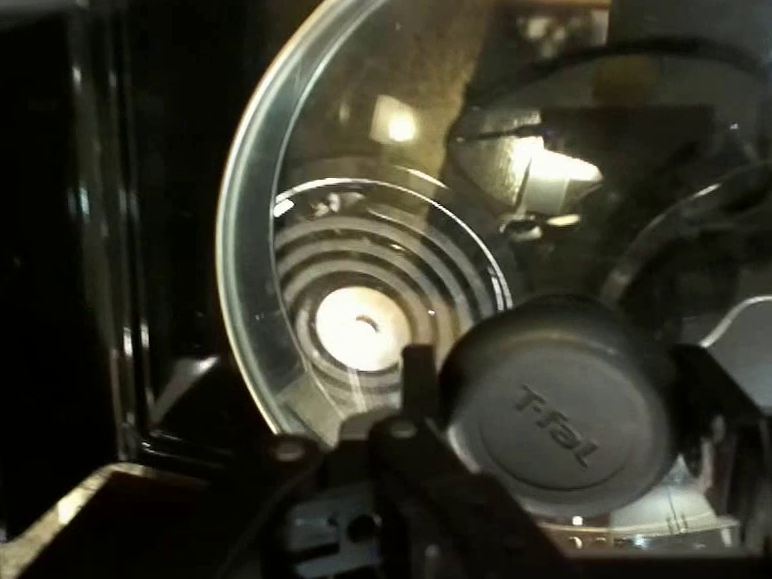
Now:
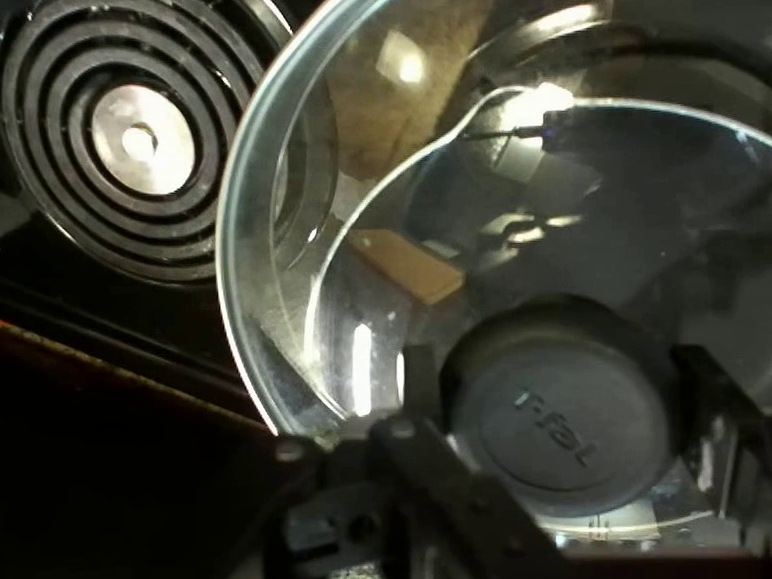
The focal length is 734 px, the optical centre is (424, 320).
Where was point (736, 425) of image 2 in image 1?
on the gripper
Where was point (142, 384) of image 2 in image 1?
hidden
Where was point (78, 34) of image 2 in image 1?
[302, 254]
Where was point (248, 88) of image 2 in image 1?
[456, 276]
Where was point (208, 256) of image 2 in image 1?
hidden
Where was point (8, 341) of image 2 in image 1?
hidden
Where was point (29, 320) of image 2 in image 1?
hidden
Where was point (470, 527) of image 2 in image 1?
on the gripper
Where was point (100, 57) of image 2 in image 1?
[322, 269]
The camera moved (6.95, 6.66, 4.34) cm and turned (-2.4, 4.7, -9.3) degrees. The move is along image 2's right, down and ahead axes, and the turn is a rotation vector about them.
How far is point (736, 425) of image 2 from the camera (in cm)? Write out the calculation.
Match in image 1: it moves with the camera, so can't triangulate
Depth by eye ≈ 13.2 cm
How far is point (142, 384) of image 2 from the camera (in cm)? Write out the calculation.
Match in image 1: hidden, so can't triangulate
Depth by eye ≈ 48.5 cm
